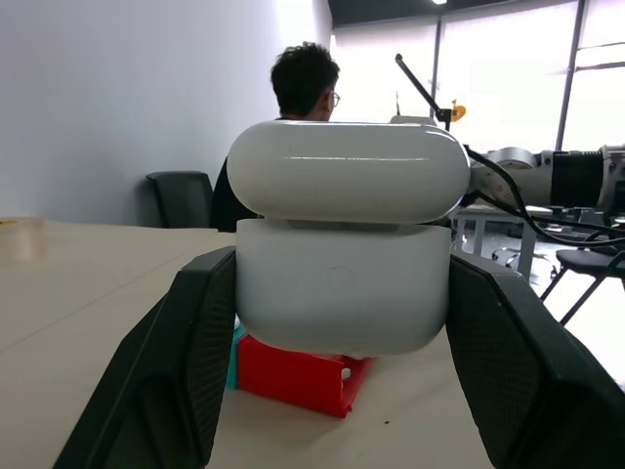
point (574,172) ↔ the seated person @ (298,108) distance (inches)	28.8
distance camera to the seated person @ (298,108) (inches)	38.4
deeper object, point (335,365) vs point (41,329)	point (41,329)
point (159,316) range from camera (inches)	2.7
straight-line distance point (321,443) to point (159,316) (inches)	7.3
